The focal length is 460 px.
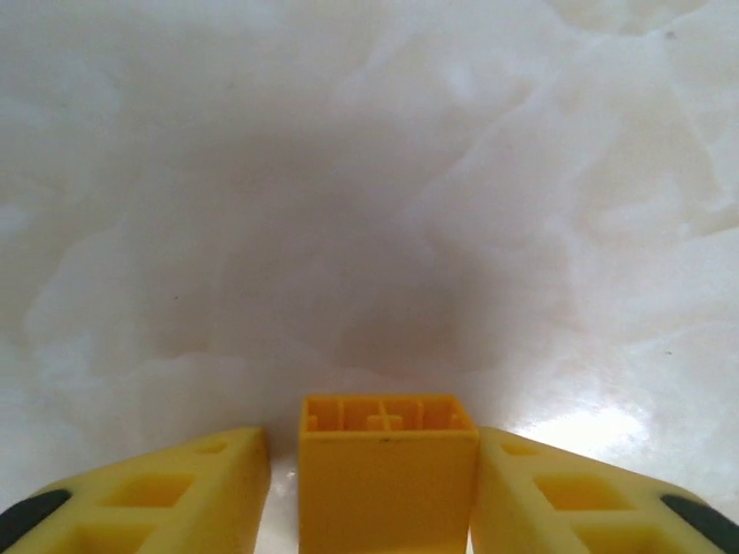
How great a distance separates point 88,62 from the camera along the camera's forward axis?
0.249ft

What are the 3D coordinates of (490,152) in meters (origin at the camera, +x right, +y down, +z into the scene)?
(0.024, -0.024, 0.085)

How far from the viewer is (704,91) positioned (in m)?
0.086

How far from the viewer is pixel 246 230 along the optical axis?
84 millimetres

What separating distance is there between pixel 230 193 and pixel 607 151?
0.236 ft

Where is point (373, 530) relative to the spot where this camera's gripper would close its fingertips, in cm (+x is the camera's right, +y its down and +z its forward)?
(0.1, 1.1, -1.1)

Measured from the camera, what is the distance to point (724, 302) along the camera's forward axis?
0.095 metres

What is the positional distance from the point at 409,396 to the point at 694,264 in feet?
0.213

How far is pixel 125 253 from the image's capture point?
83mm

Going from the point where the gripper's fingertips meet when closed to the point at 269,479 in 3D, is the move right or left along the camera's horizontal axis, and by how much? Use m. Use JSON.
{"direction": "left", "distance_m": 0.020}

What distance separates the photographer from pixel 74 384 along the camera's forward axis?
87 mm

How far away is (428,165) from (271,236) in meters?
0.032

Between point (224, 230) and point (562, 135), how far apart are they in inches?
2.59

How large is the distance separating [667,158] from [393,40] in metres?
0.058

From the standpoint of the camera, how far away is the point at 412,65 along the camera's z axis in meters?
0.080

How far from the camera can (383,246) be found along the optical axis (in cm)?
8.7

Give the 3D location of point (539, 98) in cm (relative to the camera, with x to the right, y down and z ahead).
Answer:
(3.3, -3.4, 8.3)

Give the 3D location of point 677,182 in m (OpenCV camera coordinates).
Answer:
(0.062, -0.019, 0.089)

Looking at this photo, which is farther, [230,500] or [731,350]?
[731,350]

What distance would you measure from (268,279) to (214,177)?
0.069 ft

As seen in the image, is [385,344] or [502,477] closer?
[502,477]

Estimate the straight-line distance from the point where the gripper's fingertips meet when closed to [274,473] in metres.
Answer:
0.020

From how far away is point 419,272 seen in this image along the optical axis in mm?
88

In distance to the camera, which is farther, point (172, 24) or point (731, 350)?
point (731, 350)
